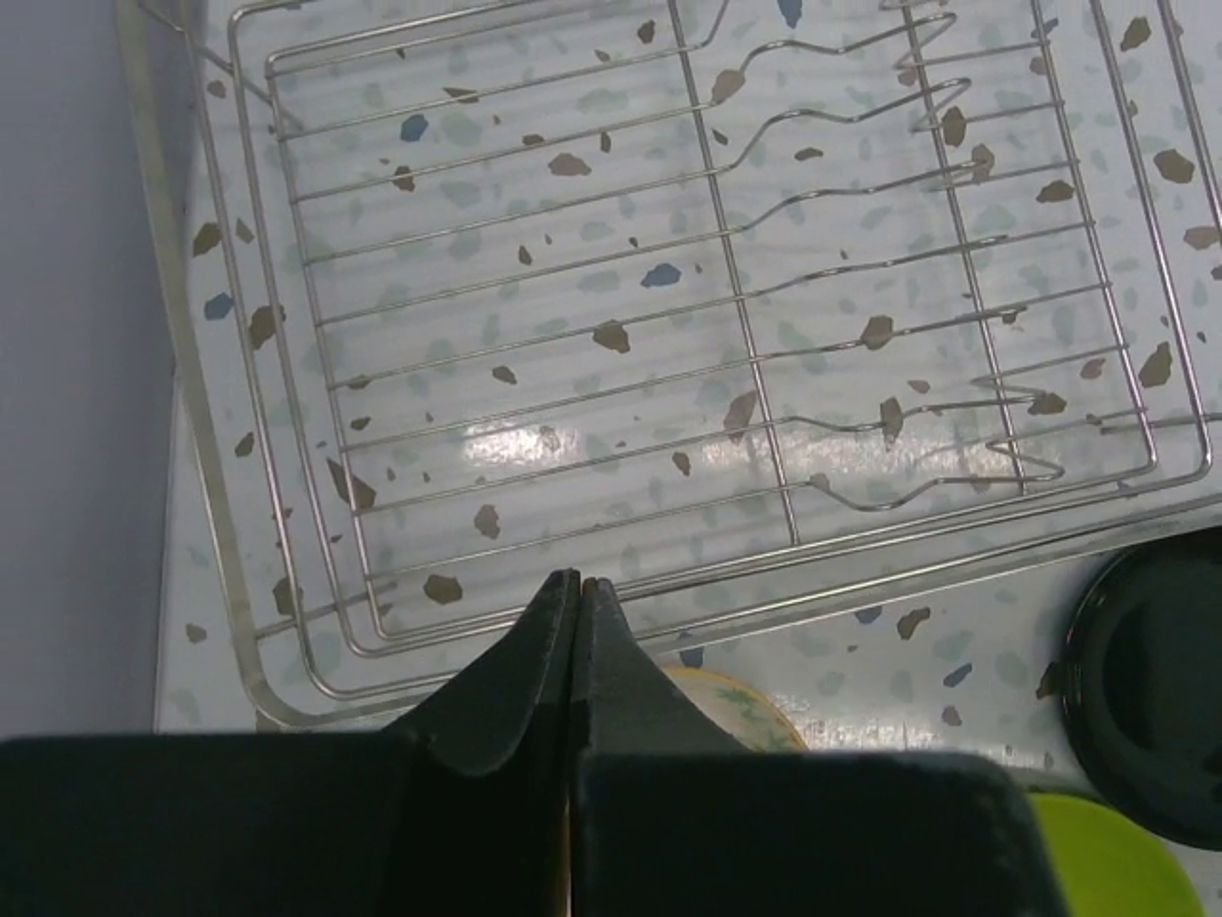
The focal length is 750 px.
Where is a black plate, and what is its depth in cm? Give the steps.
Pixel: (1142, 644)
Endpoints: (1141, 547), (1141, 824)
Size in the image = 824 − 547 = 277 px
Actual size ≈ 12.8 cm
Depth = focal length × actual size ÷ size in the image = 750 × 12.8 ÷ 277 = 34.7 cm
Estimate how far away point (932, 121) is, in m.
0.372
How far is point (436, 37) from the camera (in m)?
0.373
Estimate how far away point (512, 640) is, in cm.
10.4
